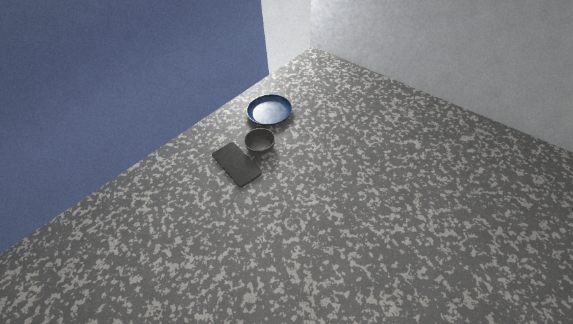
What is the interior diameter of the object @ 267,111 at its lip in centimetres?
13.6
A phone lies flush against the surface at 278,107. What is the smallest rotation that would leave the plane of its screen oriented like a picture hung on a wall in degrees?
90
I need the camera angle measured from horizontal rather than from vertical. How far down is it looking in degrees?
51
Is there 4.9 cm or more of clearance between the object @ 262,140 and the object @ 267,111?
No.
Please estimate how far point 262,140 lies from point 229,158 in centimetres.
11.1
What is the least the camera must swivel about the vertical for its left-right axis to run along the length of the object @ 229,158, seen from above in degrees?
51
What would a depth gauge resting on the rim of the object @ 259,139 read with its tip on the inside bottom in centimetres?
3.2
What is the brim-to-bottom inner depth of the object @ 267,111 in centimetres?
1.6
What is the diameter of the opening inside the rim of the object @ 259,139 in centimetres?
8.2
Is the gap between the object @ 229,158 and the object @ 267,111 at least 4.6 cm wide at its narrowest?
Yes.
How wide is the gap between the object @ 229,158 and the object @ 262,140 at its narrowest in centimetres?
1.3
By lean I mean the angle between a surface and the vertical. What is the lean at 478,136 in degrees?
90
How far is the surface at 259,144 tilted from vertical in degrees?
90
